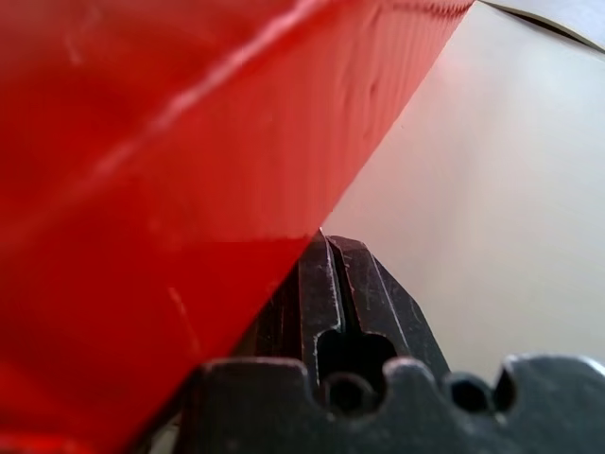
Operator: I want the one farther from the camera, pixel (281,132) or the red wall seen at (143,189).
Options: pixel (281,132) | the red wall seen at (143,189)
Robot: pixel (281,132)
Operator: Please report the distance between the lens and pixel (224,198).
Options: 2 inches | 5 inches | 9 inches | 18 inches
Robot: 2 inches
